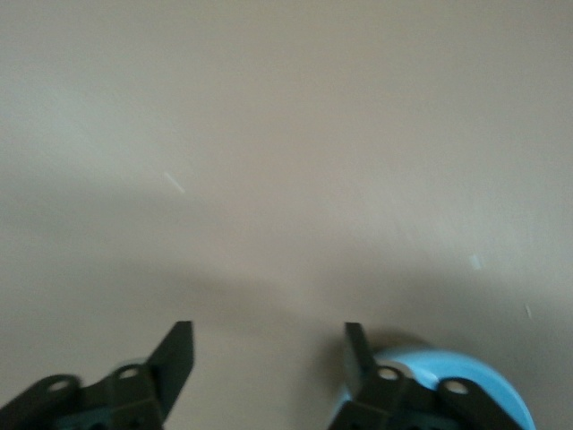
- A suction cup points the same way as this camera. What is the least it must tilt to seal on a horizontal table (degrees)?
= 2
